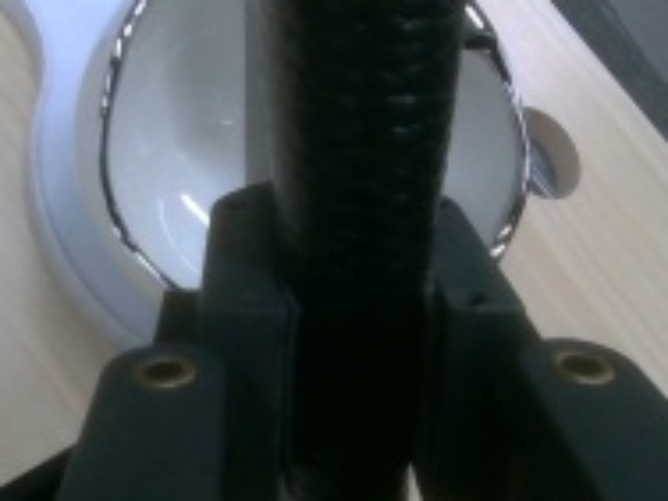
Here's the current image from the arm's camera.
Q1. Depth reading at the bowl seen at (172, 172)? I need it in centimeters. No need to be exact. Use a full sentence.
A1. Relative to the camera, the bowl seen at (172, 172) sits at a depth of 23 cm.

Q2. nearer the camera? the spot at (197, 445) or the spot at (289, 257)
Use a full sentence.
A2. Checking the spot at (197, 445) against the spot at (289, 257), the one with less depth is the spot at (197, 445).

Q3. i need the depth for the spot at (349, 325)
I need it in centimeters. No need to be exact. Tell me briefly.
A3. The depth of the spot at (349, 325) is 8 cm.

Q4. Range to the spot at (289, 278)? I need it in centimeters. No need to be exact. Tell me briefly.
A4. The spot at (289, 278) is at a depth of 8 cm.

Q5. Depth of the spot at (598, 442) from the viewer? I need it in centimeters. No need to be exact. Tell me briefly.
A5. The spot at (598, 442) is at a depth of 6 cm.

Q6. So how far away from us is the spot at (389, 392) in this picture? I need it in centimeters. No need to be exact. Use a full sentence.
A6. Along the camera's viewing axis, the spot at (389, 392) is 9 cm out.

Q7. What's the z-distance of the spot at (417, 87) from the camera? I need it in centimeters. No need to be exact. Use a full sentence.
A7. The distance between the lens and the spot at (417, 87) is 8 cm.

